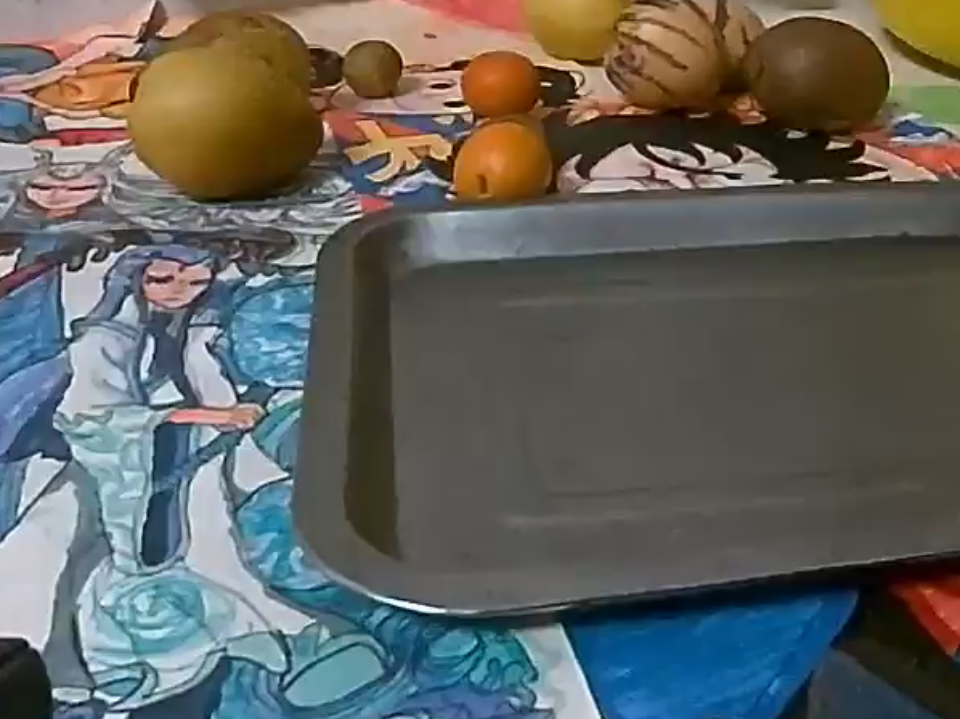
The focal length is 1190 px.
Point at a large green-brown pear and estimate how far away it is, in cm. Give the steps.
Position in the image: (227, 125)
Endpoints: (151, 62), (288, 181)
Size in the image = √((288 − 151)² + (181 − 62)²) = 181 px
Actual size ≈ 6.7 cm
Distance from the camera = focal length × actual size / size in the image = 1190 × 6.7 / 181 = 44.0 cm
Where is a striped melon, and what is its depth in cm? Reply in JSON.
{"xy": [667, 53], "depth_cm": 49.4}
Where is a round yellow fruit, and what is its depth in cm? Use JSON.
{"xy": [578, 8], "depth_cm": 56.0}
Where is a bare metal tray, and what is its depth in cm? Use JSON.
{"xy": [824, 551], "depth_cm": 23.0}
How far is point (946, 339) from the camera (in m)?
0.33
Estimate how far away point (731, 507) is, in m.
0.27
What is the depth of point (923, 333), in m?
0.33
